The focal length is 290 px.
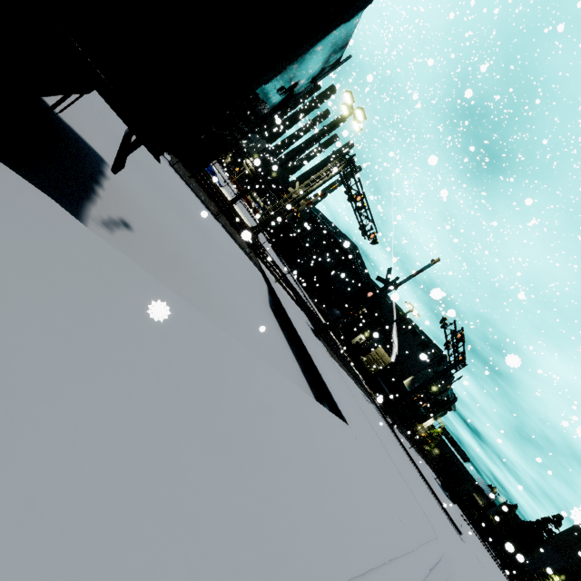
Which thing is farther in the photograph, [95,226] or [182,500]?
[95,226]

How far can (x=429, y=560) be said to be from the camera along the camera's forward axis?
18.9ft

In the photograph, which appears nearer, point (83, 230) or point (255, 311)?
point (83, 230)

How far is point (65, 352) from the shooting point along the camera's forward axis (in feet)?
4.83

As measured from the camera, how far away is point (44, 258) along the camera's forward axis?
1.72m

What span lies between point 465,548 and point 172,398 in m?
25.1

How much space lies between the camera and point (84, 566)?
101 centimetres

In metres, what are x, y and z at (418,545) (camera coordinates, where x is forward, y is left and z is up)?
(5.86, -2.57, -5.14)

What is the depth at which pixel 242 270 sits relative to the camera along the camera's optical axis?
30.9ft

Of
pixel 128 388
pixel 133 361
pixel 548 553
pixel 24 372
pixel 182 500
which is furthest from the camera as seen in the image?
pixel 548 553

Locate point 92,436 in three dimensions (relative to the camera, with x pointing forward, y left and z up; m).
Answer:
(1.32, 0.90, -0.66)

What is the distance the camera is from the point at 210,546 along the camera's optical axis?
1525 mm

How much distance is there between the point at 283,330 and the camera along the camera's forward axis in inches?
408

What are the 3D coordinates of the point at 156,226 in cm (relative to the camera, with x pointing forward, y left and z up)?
(534, 246, 118)

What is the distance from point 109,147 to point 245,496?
664cm

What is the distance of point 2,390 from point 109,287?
1.11 metres

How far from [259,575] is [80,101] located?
311 inches

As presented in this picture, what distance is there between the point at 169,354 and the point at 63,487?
118 centimetres

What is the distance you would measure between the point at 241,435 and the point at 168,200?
6578 millimetres

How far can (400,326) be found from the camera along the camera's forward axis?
66.6 m

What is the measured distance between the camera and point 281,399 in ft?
13.0

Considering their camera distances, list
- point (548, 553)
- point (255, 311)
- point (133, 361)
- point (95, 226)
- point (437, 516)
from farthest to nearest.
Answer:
1. point (548, 553)
2. point (437, 516)
3. point (255, 311)
4. point (95, 226)
5. point (133, 361)

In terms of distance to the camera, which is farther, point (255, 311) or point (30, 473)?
point (255, 311)
